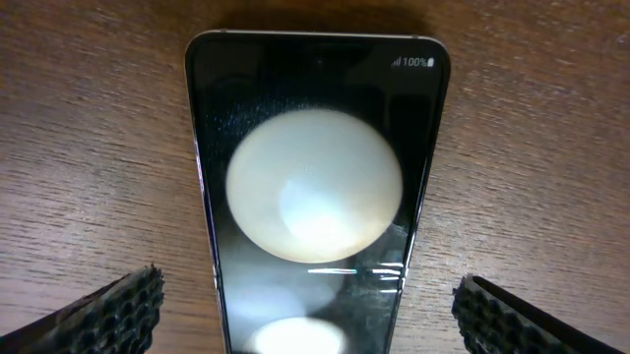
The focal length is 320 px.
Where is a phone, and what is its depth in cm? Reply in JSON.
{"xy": [316, 103], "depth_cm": 9.1}
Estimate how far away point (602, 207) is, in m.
0.117
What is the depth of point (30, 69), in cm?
9.2
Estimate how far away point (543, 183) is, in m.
0.112
